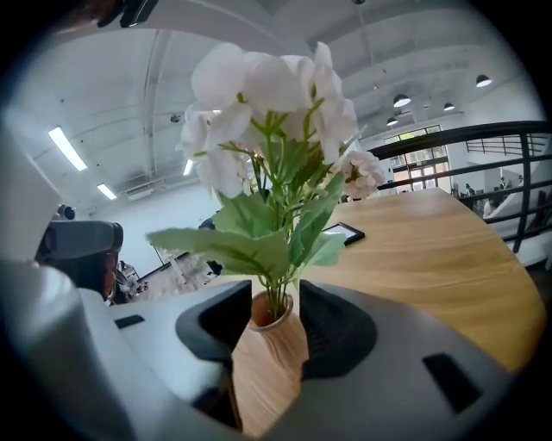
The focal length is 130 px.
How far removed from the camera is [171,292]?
200.8cm

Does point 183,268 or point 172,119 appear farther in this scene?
point 183,268

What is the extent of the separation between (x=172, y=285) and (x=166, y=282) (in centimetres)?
40.7

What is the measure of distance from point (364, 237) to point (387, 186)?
60.5 cm

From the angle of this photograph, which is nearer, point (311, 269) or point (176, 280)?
point (311, 269)

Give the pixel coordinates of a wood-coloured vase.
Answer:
(268, 357)

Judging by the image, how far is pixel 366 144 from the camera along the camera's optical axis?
4694 millimetres

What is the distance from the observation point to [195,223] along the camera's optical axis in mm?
4660

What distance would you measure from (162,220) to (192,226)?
46.11 inches

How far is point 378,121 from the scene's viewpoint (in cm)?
393.6

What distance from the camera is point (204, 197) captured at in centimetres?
488.5

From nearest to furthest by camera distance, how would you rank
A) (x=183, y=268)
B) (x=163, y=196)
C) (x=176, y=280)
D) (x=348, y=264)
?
1. (x=348, y=264)
2. (x=176, y=280)
3. (x=183, y=268)
4. (x=163, y=196)

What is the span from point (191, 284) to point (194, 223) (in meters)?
3.151

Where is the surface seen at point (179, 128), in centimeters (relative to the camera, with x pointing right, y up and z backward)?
(-254.6, 237.7, -255.0)

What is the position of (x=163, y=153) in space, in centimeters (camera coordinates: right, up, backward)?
(-353.6, 203.9, -305.8)

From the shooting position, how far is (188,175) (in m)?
4.392

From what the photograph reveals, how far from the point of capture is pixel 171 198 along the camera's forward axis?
4113 mm

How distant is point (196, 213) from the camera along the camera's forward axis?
184.41 inches
